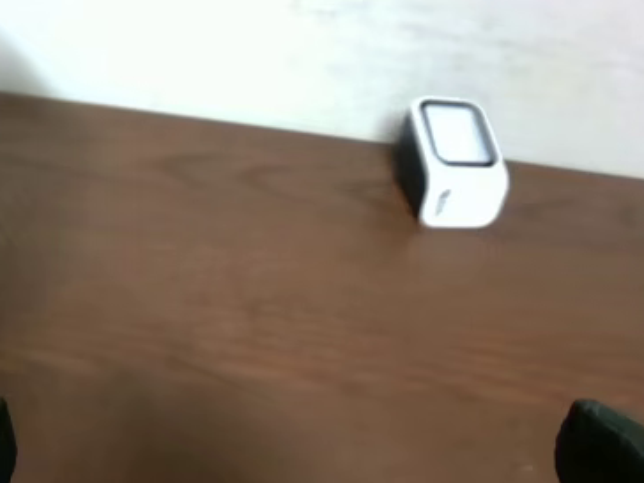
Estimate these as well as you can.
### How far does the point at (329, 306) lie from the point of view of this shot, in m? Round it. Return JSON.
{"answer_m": 0.48}

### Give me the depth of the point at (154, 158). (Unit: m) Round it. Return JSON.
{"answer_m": 0.57}

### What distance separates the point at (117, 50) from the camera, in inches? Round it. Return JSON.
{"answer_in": 23}

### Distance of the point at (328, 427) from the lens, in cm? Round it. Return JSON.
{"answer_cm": 40}

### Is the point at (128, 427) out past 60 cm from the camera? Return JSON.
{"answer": false}

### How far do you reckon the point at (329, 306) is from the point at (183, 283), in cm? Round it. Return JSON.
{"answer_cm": 12}

